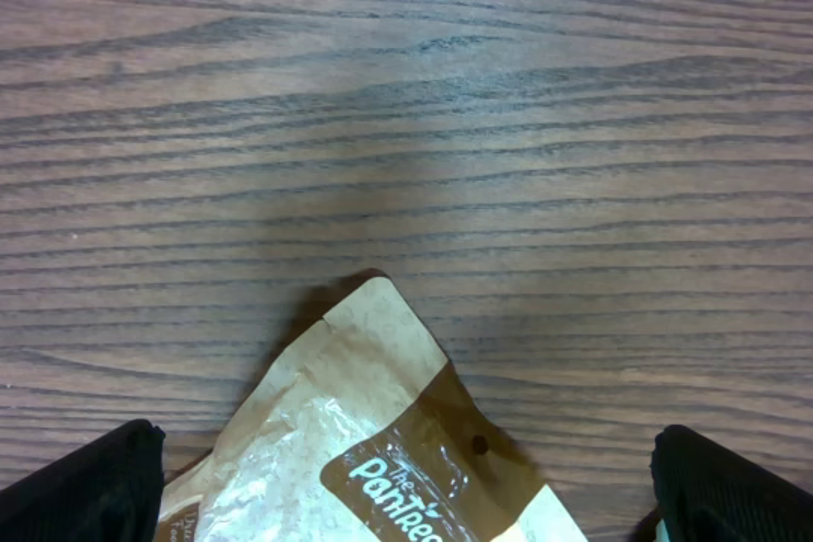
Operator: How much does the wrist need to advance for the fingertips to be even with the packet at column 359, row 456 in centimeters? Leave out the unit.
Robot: 5
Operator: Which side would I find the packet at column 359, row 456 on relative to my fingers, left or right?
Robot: left
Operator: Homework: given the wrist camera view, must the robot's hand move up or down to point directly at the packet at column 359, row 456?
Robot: down
